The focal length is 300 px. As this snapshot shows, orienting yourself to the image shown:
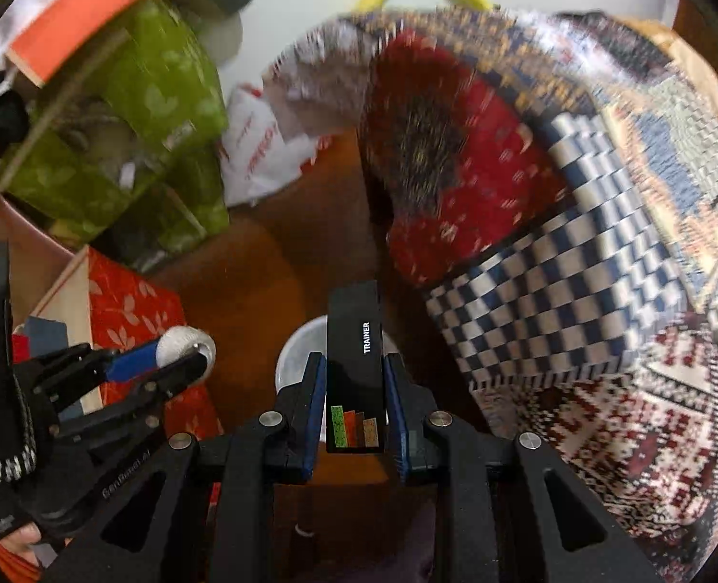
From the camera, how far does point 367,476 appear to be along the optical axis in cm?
51.5

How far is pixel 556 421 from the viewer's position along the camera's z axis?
0.166 metres

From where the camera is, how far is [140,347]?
148 mm

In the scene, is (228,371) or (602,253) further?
(228,371)

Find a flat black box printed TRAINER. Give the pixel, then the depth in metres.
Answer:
[353, 356], 0.121 metres

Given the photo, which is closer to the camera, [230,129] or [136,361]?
[136,361]

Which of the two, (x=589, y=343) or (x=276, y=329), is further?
(x=276, y=329)

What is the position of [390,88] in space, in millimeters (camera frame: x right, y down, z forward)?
(30, -188, 227)

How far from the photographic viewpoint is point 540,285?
0.549 ft

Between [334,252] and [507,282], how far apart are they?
523 millimetres

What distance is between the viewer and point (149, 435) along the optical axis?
88 millimetres

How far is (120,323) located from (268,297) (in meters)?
0.345

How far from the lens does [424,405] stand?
8.6 centimetres

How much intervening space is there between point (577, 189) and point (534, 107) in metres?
0.058

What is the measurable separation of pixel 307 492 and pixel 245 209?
2.396ft

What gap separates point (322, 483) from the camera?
0.519 metres

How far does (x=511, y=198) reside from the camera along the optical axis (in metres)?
0.168

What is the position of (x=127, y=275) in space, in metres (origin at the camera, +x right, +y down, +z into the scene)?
(-0.488, -0.032, 0.483)
